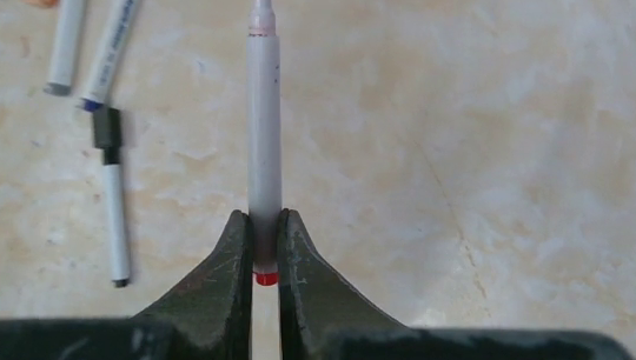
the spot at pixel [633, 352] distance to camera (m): 0.26
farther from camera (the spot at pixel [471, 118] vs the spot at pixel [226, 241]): spot at pixel [471, 118]
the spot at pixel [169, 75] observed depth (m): 0.29
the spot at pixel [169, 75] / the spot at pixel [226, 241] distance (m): 0.21
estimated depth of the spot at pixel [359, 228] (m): 0.28
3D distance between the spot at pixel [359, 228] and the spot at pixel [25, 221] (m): 0.21
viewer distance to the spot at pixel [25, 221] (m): 0.30
